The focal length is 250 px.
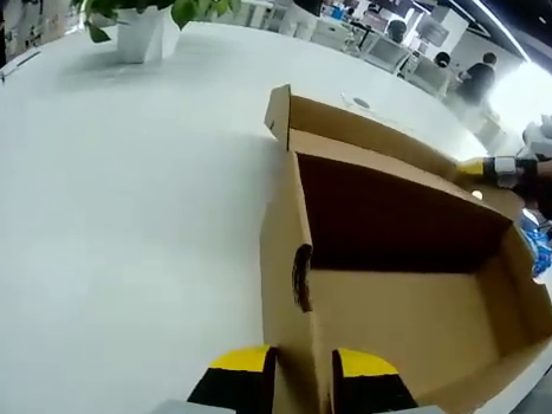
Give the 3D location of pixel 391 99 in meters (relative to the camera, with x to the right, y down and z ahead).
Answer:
(0.312, -0.308, 0.596)

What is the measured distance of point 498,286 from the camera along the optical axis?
0.609 ft

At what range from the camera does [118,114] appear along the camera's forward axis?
0.273m

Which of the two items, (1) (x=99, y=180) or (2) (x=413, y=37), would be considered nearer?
(1) (x=99, y=180)

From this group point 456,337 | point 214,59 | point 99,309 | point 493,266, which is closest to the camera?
point 99,309

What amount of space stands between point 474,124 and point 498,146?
0.561 metres

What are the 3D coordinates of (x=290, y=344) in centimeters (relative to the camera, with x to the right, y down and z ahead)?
(0.5, 6.0, 9.7)

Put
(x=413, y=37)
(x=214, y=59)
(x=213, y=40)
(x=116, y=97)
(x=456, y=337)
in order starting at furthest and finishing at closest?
(x=413, y=37)
(x=213, y=40)
(x=214, y=59)
(x=116, y=97)
(x=456, y=337)

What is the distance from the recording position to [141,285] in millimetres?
155

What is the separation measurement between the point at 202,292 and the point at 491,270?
0.997ft

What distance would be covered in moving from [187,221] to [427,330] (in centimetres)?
22.2

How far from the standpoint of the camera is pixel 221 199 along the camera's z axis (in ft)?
0.729

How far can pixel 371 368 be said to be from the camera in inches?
2.99

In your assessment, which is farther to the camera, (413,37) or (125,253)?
(413,37)

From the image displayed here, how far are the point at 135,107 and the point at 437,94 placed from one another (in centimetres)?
310.2

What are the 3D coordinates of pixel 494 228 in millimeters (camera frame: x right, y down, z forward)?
(232, 17, 190)

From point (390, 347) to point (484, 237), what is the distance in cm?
16.7

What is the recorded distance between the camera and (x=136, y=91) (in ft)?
1.038

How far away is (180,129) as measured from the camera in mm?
275

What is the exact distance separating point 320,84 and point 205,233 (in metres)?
0.437

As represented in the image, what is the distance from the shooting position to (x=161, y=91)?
32.8cm

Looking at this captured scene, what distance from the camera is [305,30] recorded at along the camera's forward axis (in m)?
2.124
